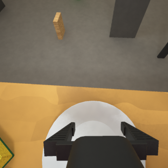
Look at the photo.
ok so pixel 52,36 and pixel 52,97, which one is further away from the camera in this shot
Answer in a sentence.
That's pixel 52,36.
ok so pixel 87,16 and pixel 95,78, which one is further away from the camera in this shot
Answer in a sentence.
That's pixel 87,16.
ok so pixel 23,45 and pixel 30,149, which one is further away from the camera in this shot
Answer in a sentence.
That's pixel 23,45.
Work out how far pixel 67,95 is from the camera's viewpoint. No need to be exact. Tell me briefly.
Maybe 0.3 m.
Judging from the image, how far is pixel 87,16 from pixel 67,95? No need to be exact. Answer in a sentence.
I'd say 2.0 m.
